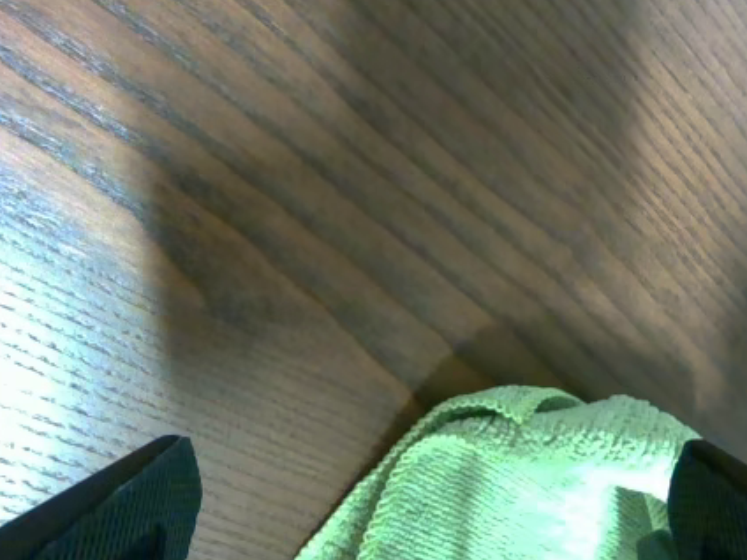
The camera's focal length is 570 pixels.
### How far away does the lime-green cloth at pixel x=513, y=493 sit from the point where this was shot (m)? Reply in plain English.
I'd say 0.177 m.

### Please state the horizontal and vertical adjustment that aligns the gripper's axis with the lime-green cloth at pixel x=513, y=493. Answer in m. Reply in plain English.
Move 0.027 m right and 0.069 m down.

